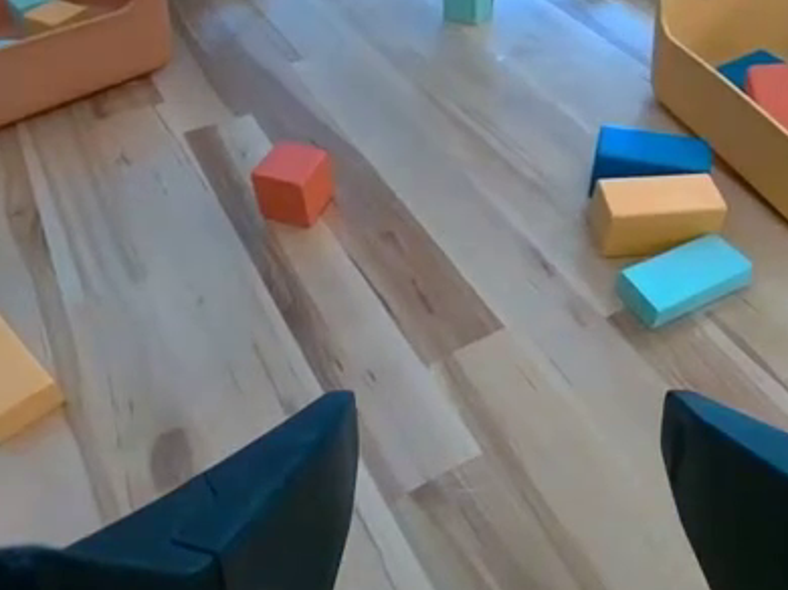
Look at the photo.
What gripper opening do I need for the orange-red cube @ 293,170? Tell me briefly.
Maybe 4.1 cm.
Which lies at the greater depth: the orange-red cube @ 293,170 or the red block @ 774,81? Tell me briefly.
The red block, I'd say.
